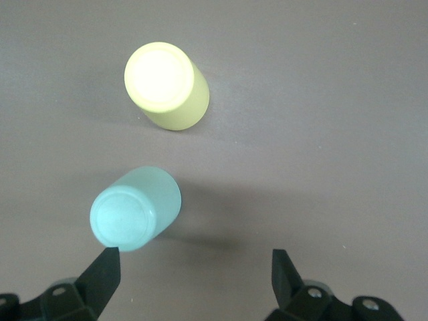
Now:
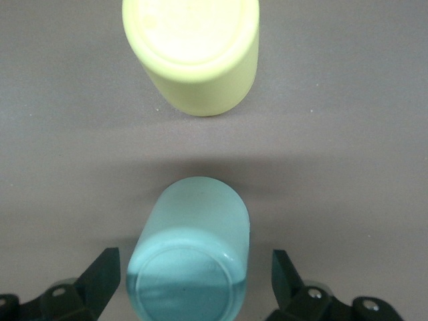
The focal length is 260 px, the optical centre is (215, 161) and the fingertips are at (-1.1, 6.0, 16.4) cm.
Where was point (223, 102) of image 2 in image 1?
[177, 124]
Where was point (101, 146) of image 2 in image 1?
[96, 132]
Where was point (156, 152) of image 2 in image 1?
[131, 145]
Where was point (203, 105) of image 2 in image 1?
[166, 124]
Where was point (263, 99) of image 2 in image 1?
[208, 127]
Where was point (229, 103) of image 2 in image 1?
[183, 126]
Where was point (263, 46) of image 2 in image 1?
[213, 95]
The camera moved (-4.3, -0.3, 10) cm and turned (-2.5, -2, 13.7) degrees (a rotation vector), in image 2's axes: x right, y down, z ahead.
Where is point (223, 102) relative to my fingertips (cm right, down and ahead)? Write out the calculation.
Match in image 1: (177, 124)
Lens distortion: small
Corrected for the turn = (177, 124) rotated by (2.5, 2, -13.7) degrees = (177, 122)
Parallax in x = 177 - 223 = -46 px
Pixels from centre = 177 - 215 = -38 px
Depth = (focal length × move right - pixels from centre × move ahead) / parallax = (260 × (-4.3) - (-38) × 10) / (-46) = (-1118 - (-380)) / (-46) = -738 / (-46) = 16.0 cm
Right of the camera = (x - centre x) × depth / focal length = (223 - 215) × 16.0 / 260 = 0.5 cm
Down from the camera = (y - centre y) × depth / focal length = (102 - 161) × 16.0 / 260 = -3.6 cm
From the fingertips = (right, down, depth) - fingertips = (0.5, -3.6, 16.0) - (-1.1, 6.0, 16.4) = (1.6, -9.6, -0.4) cm
If I closed now, would that point be between the fingertips? no
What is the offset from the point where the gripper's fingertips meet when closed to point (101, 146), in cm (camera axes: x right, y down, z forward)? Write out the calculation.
Match in image 1: (96, 132)
Lens distortion: small
Corrected for the turn = (96, 132) rotated by (2.5, 2, -13.7) degrees = (102, 149)
Parallax in y = 149 - 146 = 3 px, too small to triangulate
Estimated depth ≈ 19.2 cm
Right of the camera = (x - centre x) × depth / focal length = (101 - 215) × 19.2 / 260 = -8.4 cm
Down from the camera = (y - centre y) × depth / focal length = (146 - 161) × 19.2 / 260 = -1.1 cm
From the fingertips = (right, down, depth) - fingertips = (-8.4, -1.1, 19.2) - (-1.1, 6.0, 16.4) = (-7.3, -7.1, 2.8) cm
If I closed now, would that point be between the fingertips? no
